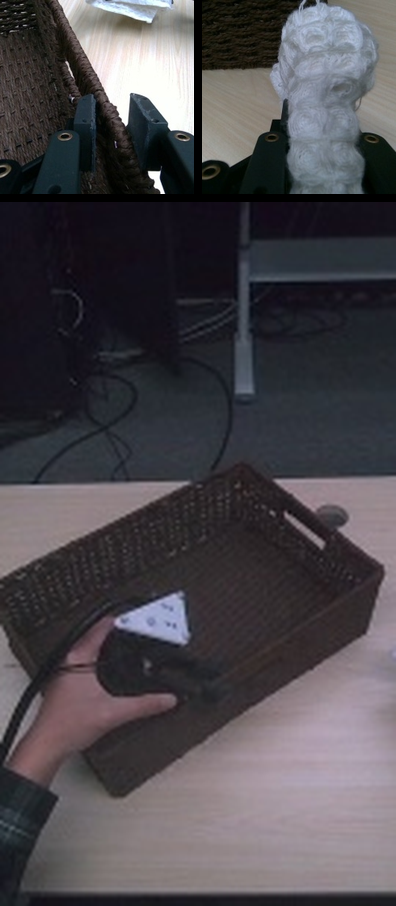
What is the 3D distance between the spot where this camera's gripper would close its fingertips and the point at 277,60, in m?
0.102

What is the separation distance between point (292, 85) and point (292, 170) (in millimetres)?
33

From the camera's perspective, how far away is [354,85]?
0.066 m

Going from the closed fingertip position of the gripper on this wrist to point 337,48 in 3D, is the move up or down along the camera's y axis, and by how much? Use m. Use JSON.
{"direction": "up", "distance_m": 0.025}

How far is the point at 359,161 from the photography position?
0.063m

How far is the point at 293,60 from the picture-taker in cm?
7.3

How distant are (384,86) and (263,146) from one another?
6.55 inches

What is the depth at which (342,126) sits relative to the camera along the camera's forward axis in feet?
0.214

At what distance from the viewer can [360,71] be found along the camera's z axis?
0.065m

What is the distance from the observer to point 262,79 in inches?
8.07

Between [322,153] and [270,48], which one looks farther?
[270,48]

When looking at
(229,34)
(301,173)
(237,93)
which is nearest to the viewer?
(301,173)

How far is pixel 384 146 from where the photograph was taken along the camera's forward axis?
72 millimetres

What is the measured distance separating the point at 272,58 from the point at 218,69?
0.072 m

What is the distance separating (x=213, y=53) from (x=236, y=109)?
68 millimetres

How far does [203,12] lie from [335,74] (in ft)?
0.475

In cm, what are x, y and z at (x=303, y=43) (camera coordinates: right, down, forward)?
(0.2, -2.1, 6.9)

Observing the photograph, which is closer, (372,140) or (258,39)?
(372,140)

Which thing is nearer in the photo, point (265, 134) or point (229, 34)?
point (265, 134)

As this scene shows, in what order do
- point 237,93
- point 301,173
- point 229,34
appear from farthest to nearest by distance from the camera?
point 237,93
point 229,34
point 301,173

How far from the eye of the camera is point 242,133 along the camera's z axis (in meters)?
0.171

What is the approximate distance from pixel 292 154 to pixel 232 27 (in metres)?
0.148

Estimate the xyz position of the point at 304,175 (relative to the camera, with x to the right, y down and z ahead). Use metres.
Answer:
(0.002, 0.027, 0.060)

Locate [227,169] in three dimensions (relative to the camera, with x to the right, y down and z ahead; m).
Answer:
(-0.025, 0.025, 0.061)

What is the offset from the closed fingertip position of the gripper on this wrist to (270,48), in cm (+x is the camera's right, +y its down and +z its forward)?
(-3.6, -5.8, 7.5)

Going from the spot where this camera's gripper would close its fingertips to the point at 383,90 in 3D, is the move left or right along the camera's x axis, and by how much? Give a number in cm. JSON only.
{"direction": "right", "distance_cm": 8.5}

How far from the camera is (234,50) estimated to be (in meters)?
0.190
